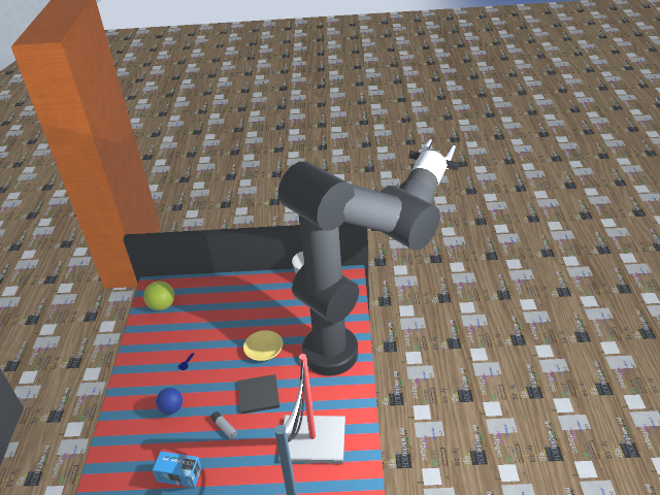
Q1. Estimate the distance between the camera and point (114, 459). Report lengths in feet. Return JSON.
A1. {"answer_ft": 4.1}

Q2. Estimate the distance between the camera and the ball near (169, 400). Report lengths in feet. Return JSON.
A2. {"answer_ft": 4.2}

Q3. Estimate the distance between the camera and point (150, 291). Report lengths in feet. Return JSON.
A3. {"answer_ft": 5.0}

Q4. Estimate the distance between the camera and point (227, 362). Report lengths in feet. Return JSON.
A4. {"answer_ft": 4.6}

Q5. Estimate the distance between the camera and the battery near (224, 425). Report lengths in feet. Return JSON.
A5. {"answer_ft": 4.2}

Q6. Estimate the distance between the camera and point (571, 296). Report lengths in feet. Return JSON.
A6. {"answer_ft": 8.9}

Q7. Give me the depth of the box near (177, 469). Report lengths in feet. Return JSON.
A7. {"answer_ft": 3.9}

